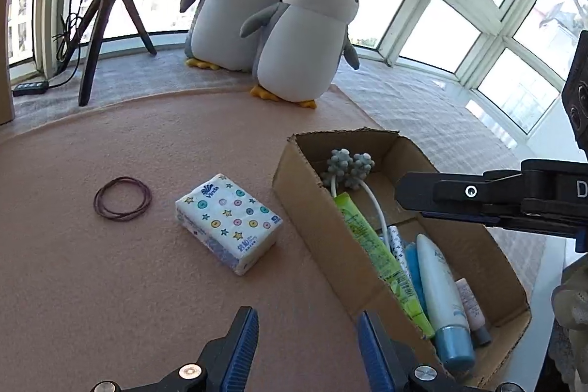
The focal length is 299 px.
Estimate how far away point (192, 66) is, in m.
0.410
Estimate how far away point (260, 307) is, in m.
0.220
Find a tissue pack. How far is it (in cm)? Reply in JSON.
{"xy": [229, 220], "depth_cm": 22.2}
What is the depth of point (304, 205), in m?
0.253
